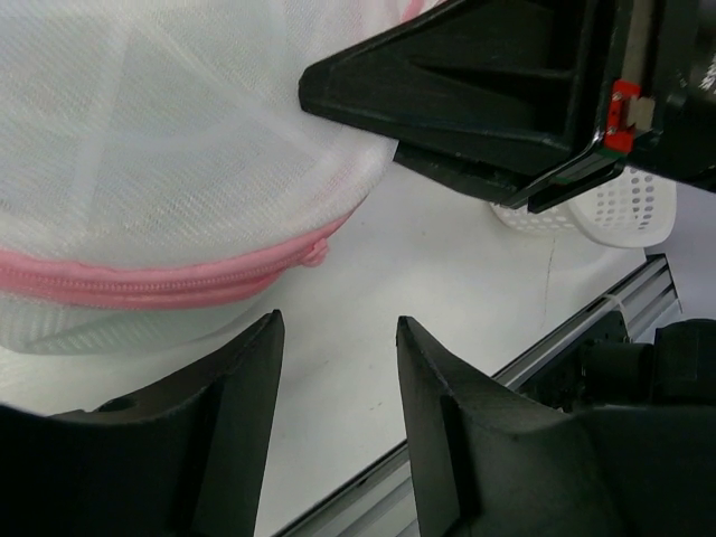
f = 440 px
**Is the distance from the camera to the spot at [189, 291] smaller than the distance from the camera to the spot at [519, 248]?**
Yes

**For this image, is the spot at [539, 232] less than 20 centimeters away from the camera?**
No

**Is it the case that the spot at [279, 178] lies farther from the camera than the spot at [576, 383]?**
No

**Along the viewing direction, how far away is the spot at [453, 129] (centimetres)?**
About 12.7 centimeters

